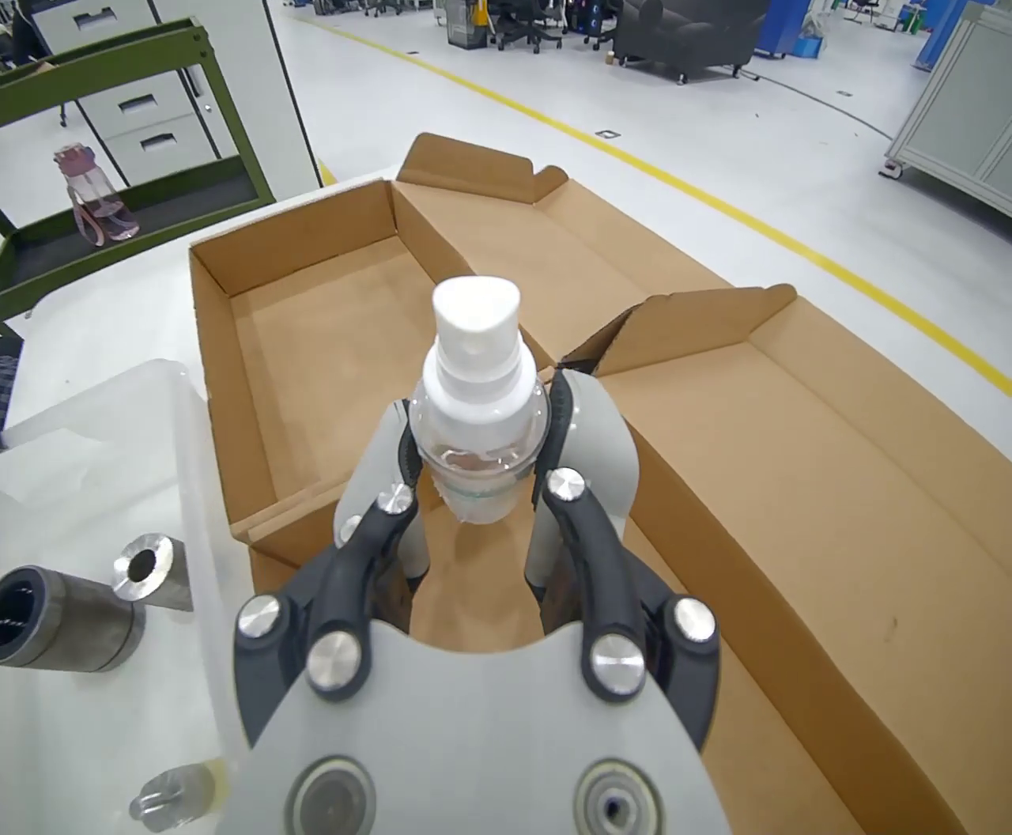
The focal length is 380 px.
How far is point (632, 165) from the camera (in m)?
1.868
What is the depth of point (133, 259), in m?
0.474
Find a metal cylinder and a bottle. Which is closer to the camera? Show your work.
Metal cylinder: pixel (149, 572), depth ~ 21.4 cm
Bottle: pixel (479, 401), depth ~ 8.7 cm
Compare the depths: 8.7 < 21.4
Closer to the camera: bottle
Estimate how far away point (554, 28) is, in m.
3.641
